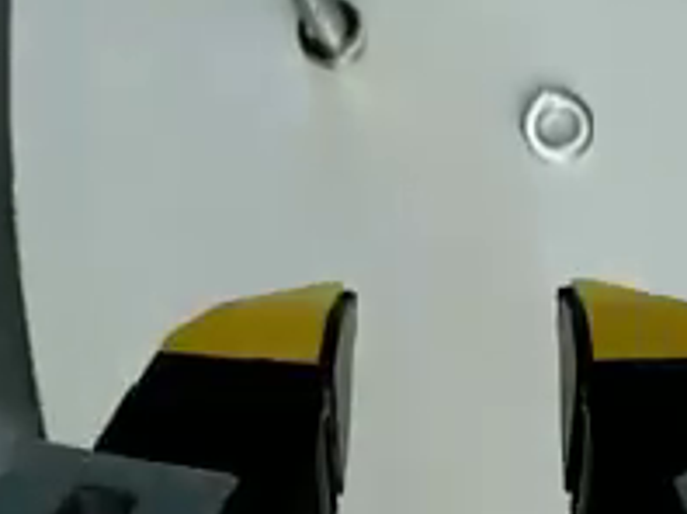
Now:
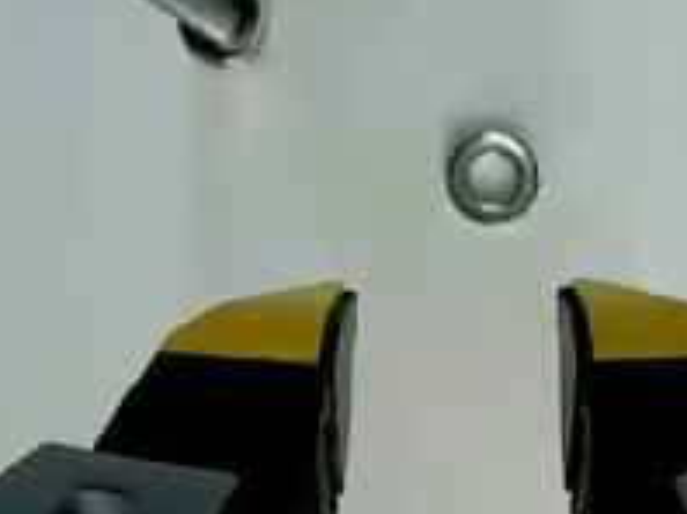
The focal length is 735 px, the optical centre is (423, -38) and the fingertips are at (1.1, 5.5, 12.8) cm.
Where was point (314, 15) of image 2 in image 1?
[399, 22]
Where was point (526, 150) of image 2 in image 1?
[583, 105]
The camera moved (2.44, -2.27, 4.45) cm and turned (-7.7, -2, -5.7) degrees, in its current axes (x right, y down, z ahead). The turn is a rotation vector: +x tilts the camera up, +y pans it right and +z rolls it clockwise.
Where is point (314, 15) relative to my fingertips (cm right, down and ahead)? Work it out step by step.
Same point in image 1: (399, 22)
Lens distortion: small
With the camera's turn undone = (399, 22) rotated by (7.7, 2, 5.7) degrees = (424, -78)
Parallax in x = 424 - 314 = 110 px
Pixels from centre = 424 - 423 = 1 px
Depth = (focal length × move right - pixels from centre × move ahead) / parallax = (735 × 2.44 - 1 × 4.45) / 110 = (1793.4 - 4.45) / 110 = 1788.95 / 110 = 16.3 cm
Right of the camera = (x - centre x) × depth / focal length = (314 - 423) × 16.3 / 735 = -2.4 cm
Down from the camera = (y - centre y) × depth / focal length = (15 - (-38)) × 16.3 / 735 = 1.2 cm
Offset = (right, down, depth) - fingertips = (-2.4, 1.2, 16.3) - (1.1, 5.5, 12.8) = (-3.5, -4.3, 3.5) cm
If I closed now, would that point be between the fingertips? no
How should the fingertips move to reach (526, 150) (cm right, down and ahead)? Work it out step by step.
Same point in image 1: (583, 105)
Lens distortion: small
With the camera's turn undone = (583, 105) rotated by (7.7, 2, 5.7) degrees = (597, 22)
Parallax in y = 22 - 150 = -128 px
Pixels from centre = 22 - (-38) = 60 px
Depth = (focal length × move down - pixels from centre × move ahead) / parallax = (735 × (-2.27) - 60 × 4.45) / (-128) = (-1668.45 - 267) / (-128) = -1935.45 / (-128) = 15.1 cm
Right of the camera = (x - centre x) × depth / focal length = (526 - 423) × 15.1 / 735 = 2.1 cm
Down from the camera = (y - centre y) × depth / focal length = (150 - (-38)) × 15.1 / 735 = 3.9 cm
Offset = (right, down, depth) - fingertips = (2.1, 3.9, 15.1) - (1.1, 5.5, 12.8) = (1.0, -1.6, 2.3) cm
If I closed now, would that point be between the fingertips? no
